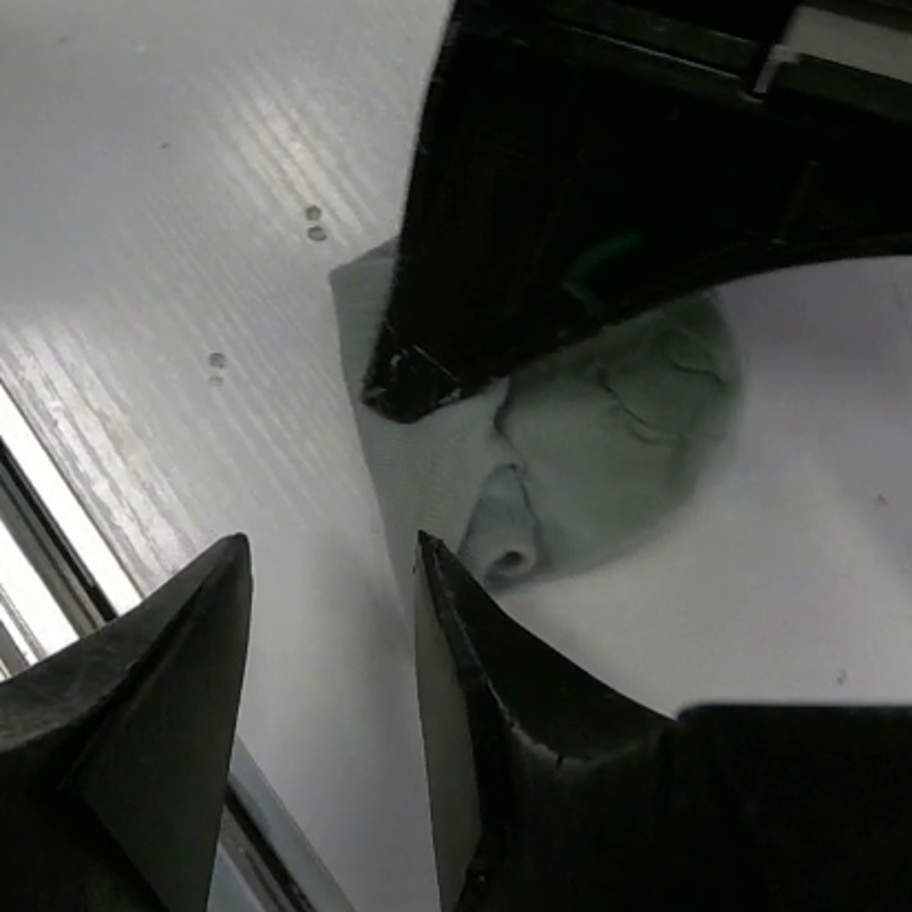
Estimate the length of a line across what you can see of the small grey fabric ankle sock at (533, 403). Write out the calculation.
Actual size: about 8.8 cm
Opposite edges: (359, 426), (738, 377)
Apparent size = sqrt((738 - 359)^2 + (426 - 377)^2) = 382 px
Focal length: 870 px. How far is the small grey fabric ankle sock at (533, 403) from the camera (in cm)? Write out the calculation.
Distance = focal length * actual size / apparent size = 870 * 8.8 / 382 = 20.0 cm
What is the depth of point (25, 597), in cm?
19.9
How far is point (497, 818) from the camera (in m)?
0.061
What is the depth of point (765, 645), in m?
0.201
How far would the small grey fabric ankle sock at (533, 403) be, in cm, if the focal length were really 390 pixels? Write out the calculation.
Distance = focal length * actual size / apparent size = 390 * 8.8 / 382 = 9.0 cm
